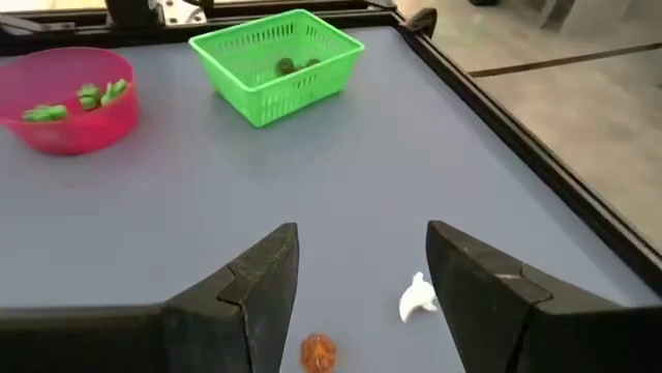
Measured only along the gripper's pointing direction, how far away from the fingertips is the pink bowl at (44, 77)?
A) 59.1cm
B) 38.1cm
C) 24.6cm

C

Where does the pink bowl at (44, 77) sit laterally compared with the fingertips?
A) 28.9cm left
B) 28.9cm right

A

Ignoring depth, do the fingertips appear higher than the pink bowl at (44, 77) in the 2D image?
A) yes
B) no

B

